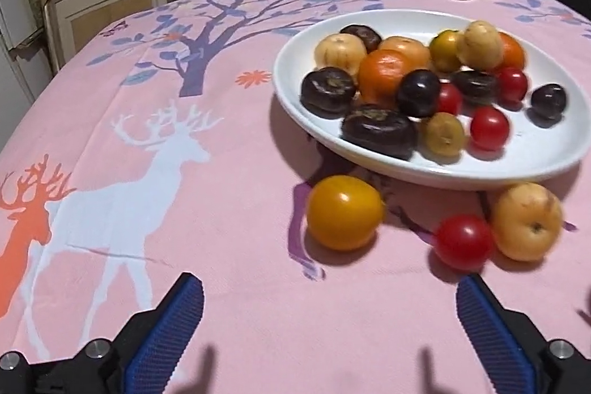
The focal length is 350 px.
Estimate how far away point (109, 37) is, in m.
0.453
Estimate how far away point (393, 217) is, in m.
0.194
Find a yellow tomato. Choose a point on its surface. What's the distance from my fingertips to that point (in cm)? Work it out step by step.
Where the fingertips would meet: pixel (327, 275), depth ≈ 13.1 cm
Yellow tomato: pixel (344, 221), depth ≈ 16.1 cm
Forward = object depth − fingertip depth = 16.1 − 13.1 = 3.0 cm
Right of the fingertips ≈ 0.7 cm
Down from the fingertips ≈ -1.8 cm
Straight-line distance = √(forward² + right² + down²) = √(3.0² + 0.7² + (-1.8)²) = 3.6 cm
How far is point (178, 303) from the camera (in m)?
0.092
